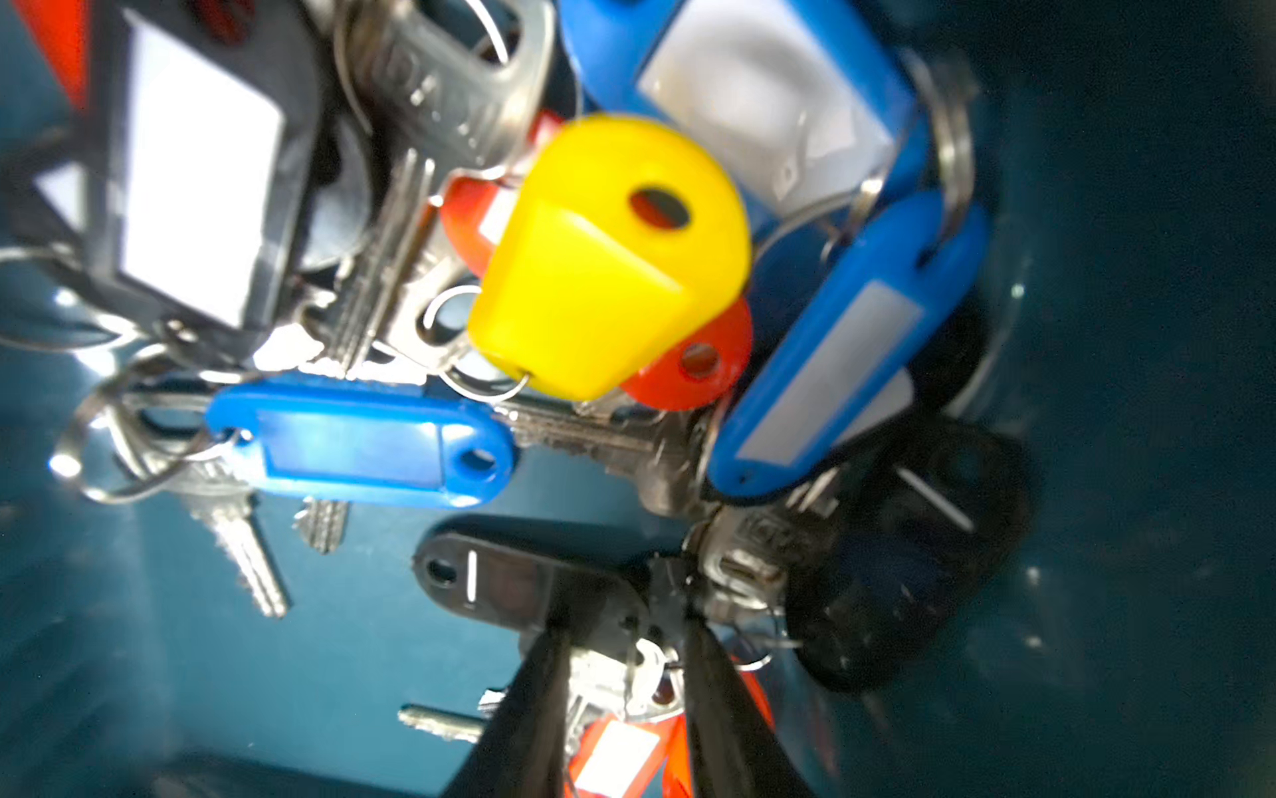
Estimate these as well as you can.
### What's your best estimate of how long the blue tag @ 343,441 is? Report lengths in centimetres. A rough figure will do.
5 centimetres

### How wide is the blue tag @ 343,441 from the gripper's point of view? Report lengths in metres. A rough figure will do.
0.02 metres

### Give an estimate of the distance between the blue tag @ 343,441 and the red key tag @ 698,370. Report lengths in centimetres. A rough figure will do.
6 centimetres

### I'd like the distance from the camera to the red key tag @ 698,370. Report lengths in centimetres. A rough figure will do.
6 centimetres

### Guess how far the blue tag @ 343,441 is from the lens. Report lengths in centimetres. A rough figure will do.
7 centimetres

